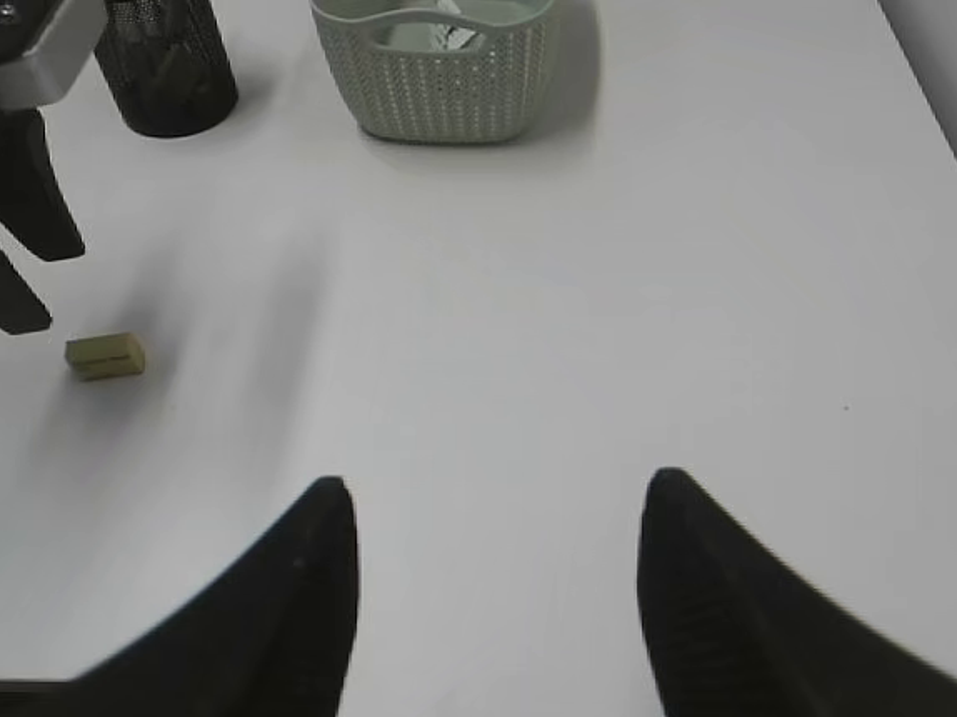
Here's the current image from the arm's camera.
The physical width of the eraser comes out to 2.2cm.
Between the eraser and the basket, the greater distance from the camera belongs to the basket.
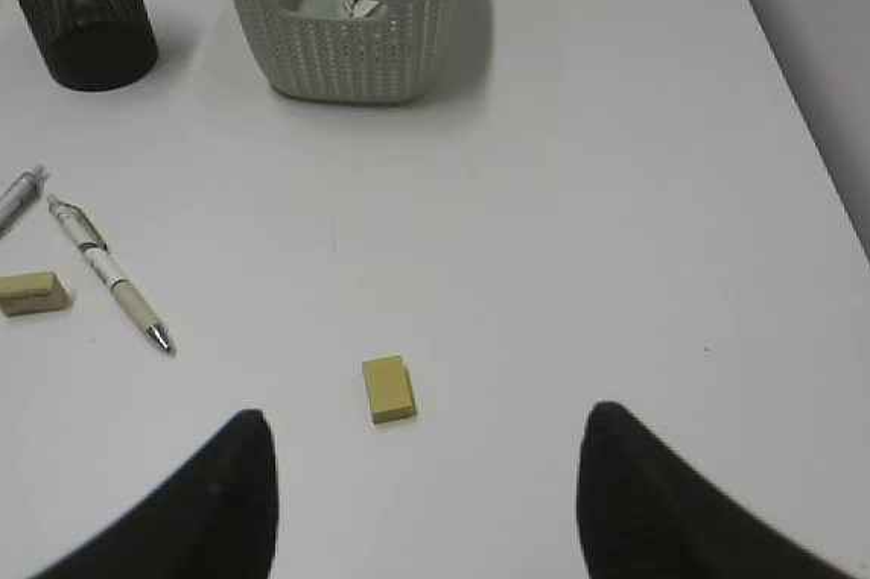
Between the eraser and the basket, the greater distance from the camera belongs to the basket.
